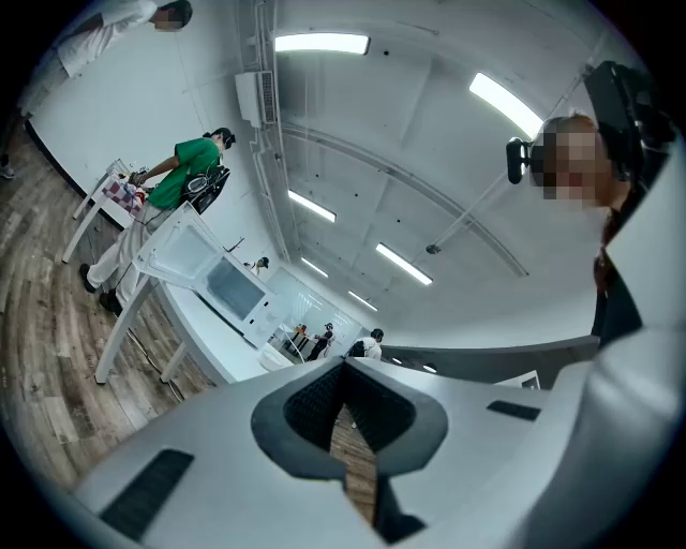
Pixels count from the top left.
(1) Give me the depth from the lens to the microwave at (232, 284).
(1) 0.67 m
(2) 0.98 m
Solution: 1
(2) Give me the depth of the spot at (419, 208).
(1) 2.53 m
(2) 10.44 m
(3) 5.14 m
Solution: 1
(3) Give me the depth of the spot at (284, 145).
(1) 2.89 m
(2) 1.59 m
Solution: 1
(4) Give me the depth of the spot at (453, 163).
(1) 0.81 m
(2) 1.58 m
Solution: 2
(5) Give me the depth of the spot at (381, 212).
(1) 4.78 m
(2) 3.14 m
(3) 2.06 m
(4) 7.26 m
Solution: 2
